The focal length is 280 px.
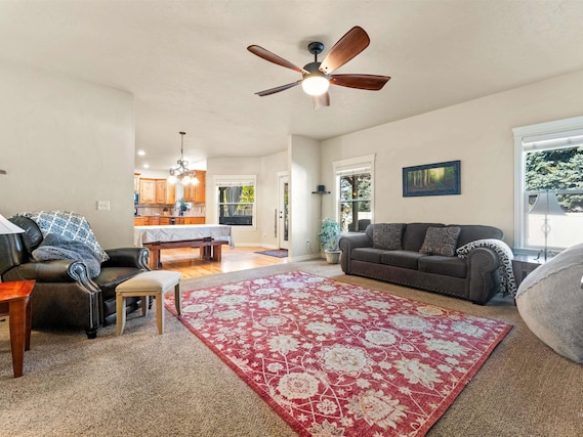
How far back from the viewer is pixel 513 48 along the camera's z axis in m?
2.69

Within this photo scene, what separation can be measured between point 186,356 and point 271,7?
9.01ft

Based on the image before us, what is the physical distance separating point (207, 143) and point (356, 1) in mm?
5332

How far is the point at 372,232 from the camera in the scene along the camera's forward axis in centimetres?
488

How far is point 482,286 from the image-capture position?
3086 millimetres

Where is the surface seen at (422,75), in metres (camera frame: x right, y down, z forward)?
(1.56, -1.70, 3.26)

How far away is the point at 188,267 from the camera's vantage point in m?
5.40

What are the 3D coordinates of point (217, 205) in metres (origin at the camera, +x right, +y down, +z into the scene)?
(-2.26, -0.41, 8.69)

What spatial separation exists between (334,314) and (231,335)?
1049 mm

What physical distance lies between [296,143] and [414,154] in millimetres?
2447

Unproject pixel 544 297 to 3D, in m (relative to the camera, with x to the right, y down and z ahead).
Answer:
(1.81, 0.56, 1.94)

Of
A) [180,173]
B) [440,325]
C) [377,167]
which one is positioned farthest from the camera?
[180,173]

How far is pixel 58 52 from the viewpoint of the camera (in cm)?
292

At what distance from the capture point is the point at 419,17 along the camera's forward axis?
2.29 meters

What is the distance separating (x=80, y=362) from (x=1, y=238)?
133cm

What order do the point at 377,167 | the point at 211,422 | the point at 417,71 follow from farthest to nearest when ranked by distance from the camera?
1. the point at 377,167
2. the point at 417,71
3. the point at 211,422

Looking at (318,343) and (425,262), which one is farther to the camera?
(425,262)

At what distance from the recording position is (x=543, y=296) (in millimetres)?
1949

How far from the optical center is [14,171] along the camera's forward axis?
3.15 m

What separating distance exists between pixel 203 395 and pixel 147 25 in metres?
2.92

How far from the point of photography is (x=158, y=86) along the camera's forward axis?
3660 millimetres

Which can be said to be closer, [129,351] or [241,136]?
[129,351]

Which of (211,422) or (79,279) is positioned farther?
(79,279)
